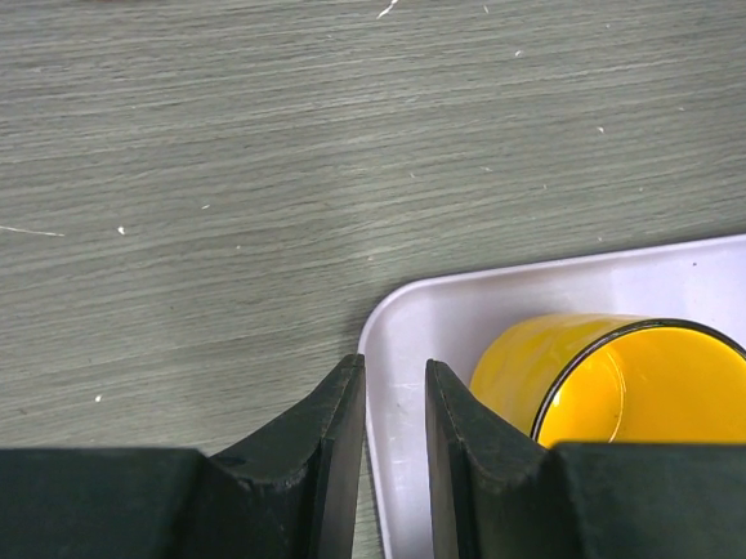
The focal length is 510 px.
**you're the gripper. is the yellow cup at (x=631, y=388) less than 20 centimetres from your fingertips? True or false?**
True.

